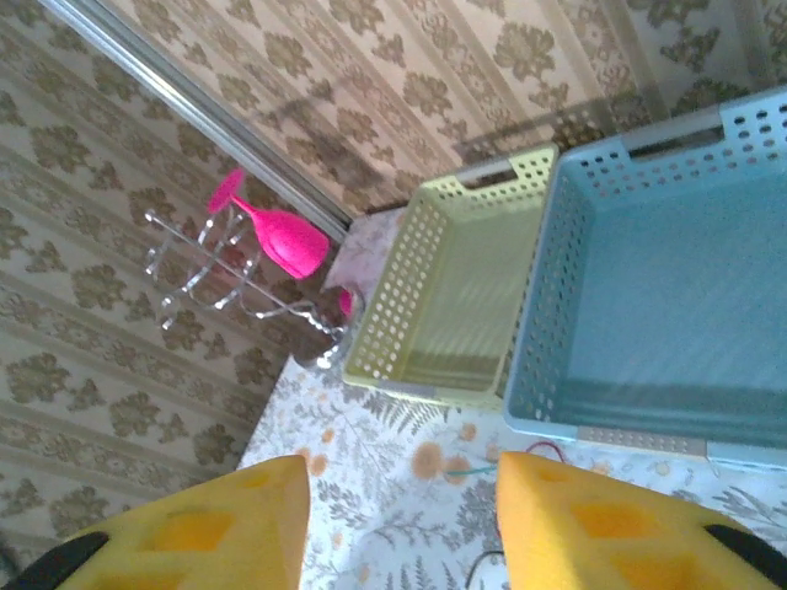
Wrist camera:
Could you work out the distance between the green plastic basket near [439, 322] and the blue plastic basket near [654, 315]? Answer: approx. 0.250 meters
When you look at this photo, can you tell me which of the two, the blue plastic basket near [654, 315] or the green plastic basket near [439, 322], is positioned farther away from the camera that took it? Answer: the green plastic basket
